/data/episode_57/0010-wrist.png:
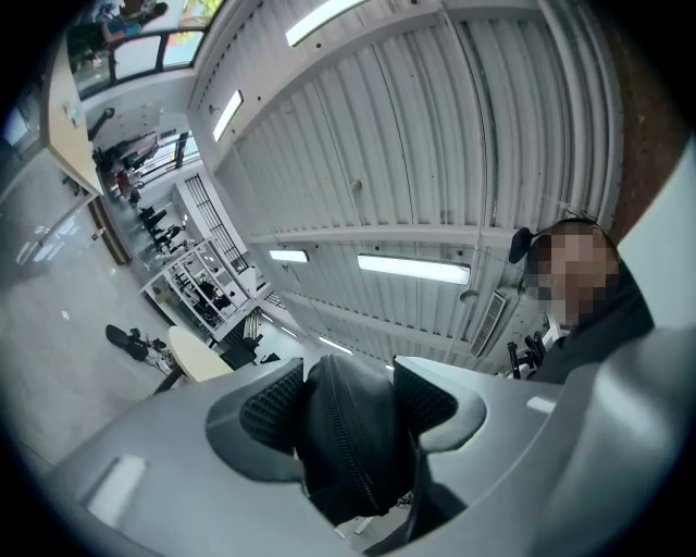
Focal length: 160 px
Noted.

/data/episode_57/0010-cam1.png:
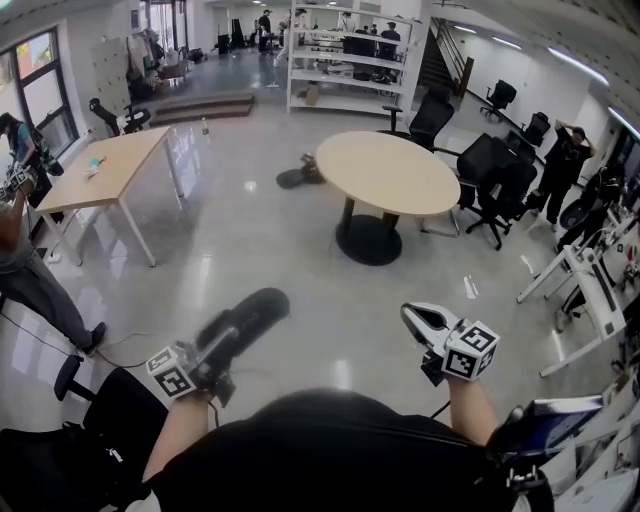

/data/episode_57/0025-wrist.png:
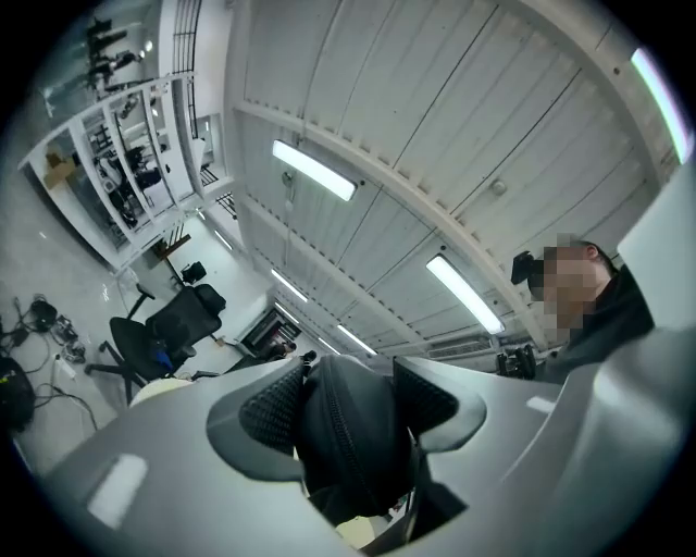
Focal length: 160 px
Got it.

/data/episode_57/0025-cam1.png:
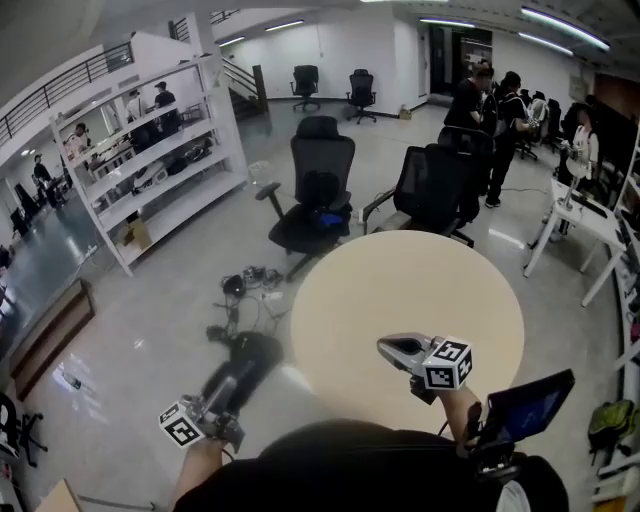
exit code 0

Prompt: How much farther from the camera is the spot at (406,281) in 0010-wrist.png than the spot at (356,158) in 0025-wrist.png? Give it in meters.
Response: 0.87 meters.

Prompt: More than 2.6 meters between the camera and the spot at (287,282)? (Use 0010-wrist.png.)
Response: Yes.

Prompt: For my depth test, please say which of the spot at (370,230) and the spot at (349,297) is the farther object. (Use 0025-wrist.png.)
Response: The spot at (349,297).

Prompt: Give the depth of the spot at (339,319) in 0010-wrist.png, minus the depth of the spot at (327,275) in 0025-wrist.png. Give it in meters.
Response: 0.78 meters.

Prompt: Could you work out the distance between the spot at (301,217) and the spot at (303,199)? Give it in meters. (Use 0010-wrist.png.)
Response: 0.34 meters.

